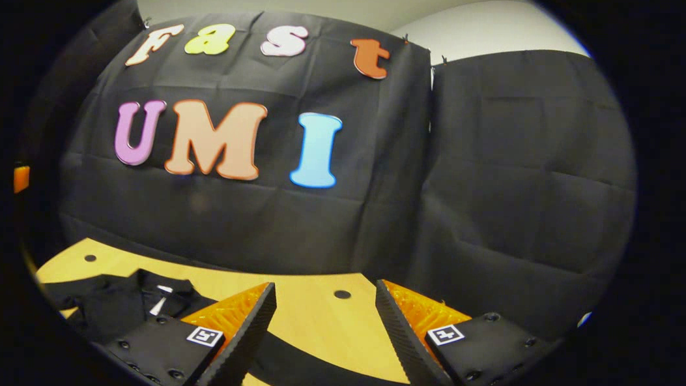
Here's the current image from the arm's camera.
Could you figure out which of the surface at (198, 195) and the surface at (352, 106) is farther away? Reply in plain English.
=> The surface at (352, 106) is the farther one.
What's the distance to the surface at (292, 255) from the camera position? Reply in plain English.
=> About 76.2 cm.
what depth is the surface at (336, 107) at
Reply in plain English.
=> 78.5 cm or so.
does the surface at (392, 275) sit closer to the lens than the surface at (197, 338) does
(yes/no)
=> No.
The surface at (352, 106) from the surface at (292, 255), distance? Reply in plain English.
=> That's roughly 70.3 cm.
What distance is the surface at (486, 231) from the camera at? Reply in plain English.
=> 65.1 cm, roughly.
